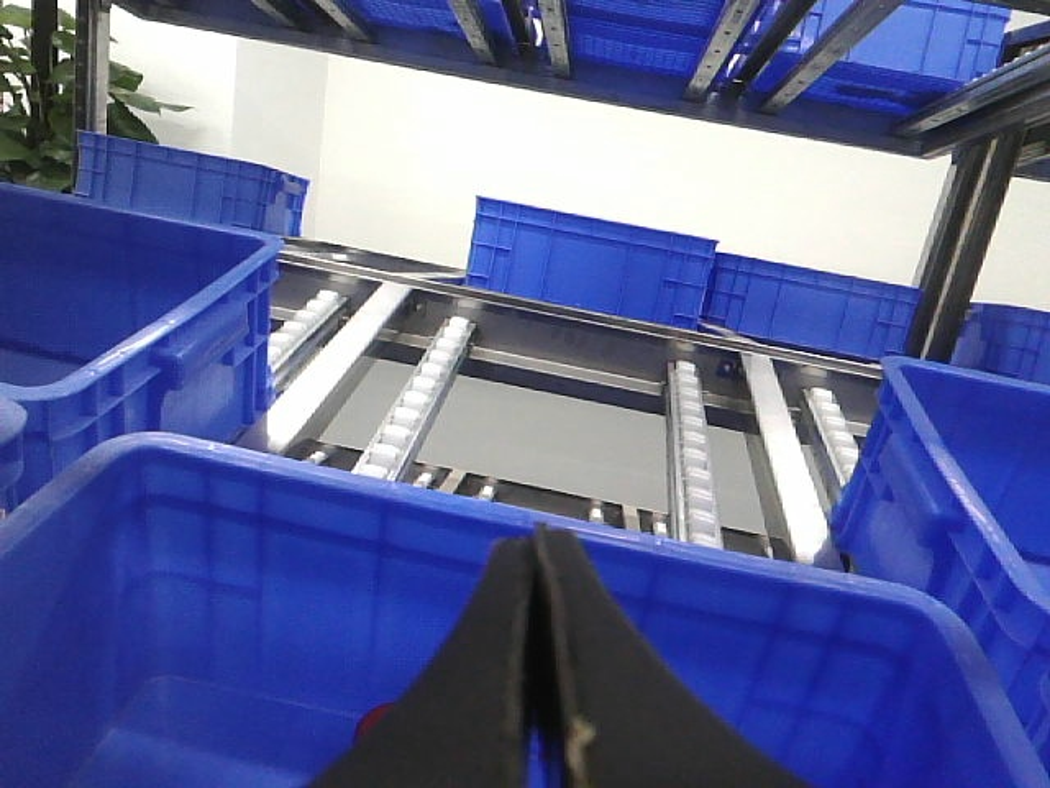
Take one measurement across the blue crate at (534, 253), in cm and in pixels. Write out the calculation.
Actual span ≈ 41.3 cm
Opposite edges: (473, 242), (706, 285)
Span in pixels = √((706 - 473)² + (285 - 242)²) = 237 px
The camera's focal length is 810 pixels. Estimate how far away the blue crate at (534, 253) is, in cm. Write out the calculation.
Depth = focal length × actual span / span in pixels = 810 × 41.3 / 237 = 141.2 cm
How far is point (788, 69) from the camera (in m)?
1.677
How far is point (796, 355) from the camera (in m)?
1.075
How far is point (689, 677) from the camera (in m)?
0.426
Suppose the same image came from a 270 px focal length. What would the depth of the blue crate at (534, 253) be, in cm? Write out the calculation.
Depth = focal length × actual span / span in pixels = 270 × 41.3 / 237 = 47.1 cm
